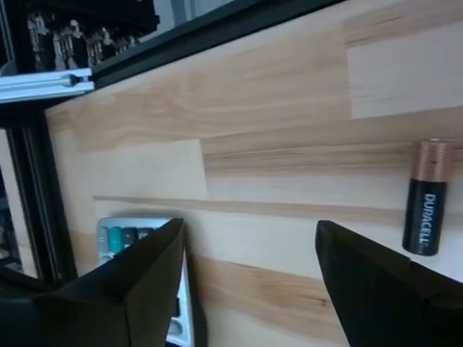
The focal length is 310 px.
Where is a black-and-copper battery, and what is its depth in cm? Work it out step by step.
Pixel: (433, 150)
Edges: (418, 253), (435, 140)
Size in pixels = sqrt((435 - 418)**2 + (253 - 140)**2) = 114 px
Physical size ~ 4.7 cm
Depth = focal length * physical size / size in pixels = 310 * 4.7 / 114 = 12.8 cm
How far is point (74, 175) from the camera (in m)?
0.335
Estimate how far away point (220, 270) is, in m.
0.221
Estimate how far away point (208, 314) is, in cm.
23.7
